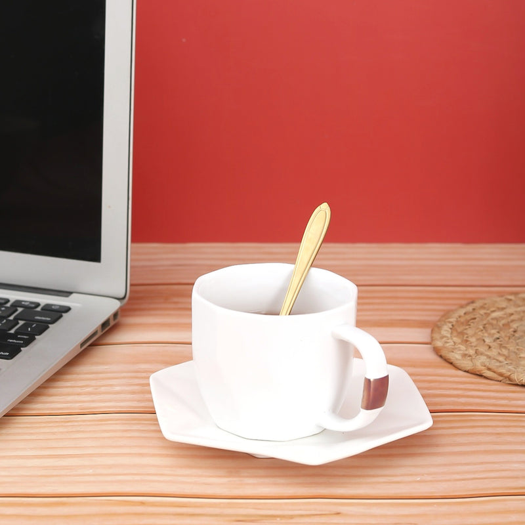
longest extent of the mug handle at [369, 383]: 48 mm
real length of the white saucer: 145 mm
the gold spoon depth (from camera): 572 mm
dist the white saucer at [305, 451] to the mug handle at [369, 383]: 50 mm
